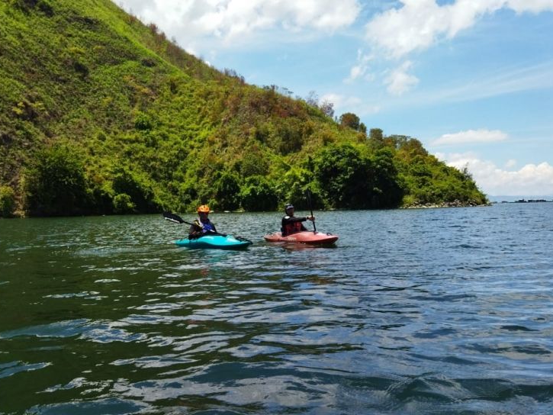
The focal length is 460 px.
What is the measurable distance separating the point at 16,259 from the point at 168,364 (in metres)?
13.6

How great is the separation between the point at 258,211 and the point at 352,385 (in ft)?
227

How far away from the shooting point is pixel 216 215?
63.5 m

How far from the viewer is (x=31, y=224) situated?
42820 millimetres

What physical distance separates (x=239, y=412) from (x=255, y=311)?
13.9ft

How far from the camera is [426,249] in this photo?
18.6m

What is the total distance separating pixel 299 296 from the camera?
1014cm

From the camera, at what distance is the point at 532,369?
5.66 meters

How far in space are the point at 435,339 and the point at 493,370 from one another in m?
1.33

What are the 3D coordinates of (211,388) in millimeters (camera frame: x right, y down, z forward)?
(-730, 2035, 5142)

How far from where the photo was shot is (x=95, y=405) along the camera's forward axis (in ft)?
15.4

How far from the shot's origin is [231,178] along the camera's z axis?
259 ft

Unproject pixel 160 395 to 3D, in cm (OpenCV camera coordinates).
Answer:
(-126, 204, 494)

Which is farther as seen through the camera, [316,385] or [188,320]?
[188,320]

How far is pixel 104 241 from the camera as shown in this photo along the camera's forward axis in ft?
79.4

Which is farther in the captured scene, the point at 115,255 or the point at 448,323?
the point at 115,255

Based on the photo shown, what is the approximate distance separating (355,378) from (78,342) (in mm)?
4223

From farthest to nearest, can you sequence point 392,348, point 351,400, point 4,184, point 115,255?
1. point 4,184
2. point 115,255
3. point 392,348
4. point 351,400

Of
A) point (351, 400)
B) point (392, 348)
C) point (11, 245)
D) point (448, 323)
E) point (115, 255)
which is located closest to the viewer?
point (351, 400)

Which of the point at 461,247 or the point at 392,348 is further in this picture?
the point at 461,247

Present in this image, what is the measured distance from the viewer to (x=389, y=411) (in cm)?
453

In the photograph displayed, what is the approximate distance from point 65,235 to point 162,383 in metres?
26.2

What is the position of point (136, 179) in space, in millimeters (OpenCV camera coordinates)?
(-23539, -4681, 76736)
